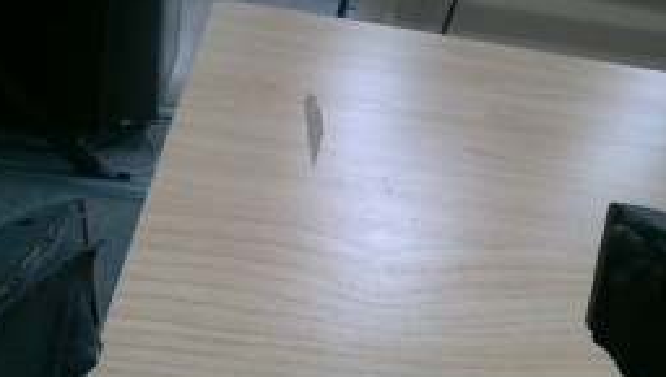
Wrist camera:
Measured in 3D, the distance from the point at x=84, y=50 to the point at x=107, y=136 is 240 mm.
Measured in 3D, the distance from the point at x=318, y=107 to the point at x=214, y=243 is 150 mm.
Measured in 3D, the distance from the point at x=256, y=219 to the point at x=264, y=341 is 65 mm.
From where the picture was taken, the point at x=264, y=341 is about 168 mm away.
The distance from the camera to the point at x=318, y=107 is 334 mm.
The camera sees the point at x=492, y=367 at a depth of 181 mm.
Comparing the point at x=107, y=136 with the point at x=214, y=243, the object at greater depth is the point at x=107, y=136.
